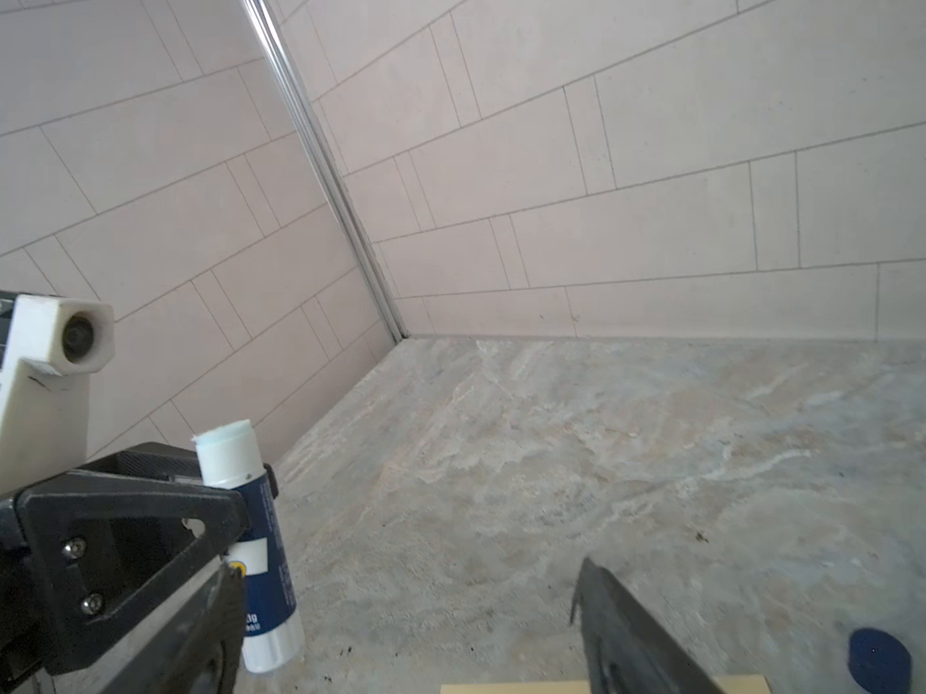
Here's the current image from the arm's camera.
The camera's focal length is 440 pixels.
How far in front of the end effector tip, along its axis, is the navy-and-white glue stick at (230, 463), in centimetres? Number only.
7.8
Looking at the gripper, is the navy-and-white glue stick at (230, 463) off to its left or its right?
left
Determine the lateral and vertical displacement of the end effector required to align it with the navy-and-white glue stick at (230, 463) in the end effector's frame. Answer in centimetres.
6.9 to the left; 3.5 down
